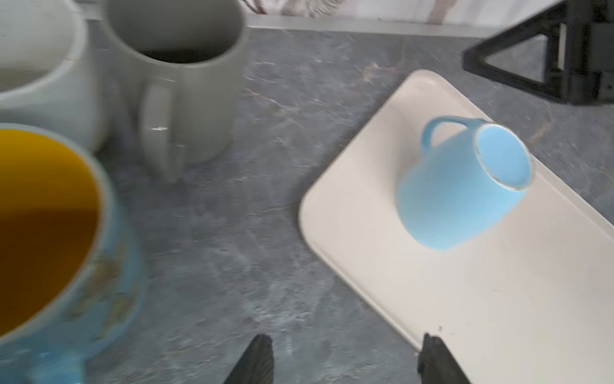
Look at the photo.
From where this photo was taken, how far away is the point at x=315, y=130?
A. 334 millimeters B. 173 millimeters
A
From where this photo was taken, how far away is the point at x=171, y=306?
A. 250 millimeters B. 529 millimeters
A
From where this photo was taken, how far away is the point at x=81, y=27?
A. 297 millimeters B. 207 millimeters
B
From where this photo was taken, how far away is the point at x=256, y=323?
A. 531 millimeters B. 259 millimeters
B
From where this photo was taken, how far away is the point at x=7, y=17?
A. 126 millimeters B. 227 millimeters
B
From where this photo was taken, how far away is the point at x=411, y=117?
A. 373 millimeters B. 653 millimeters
A
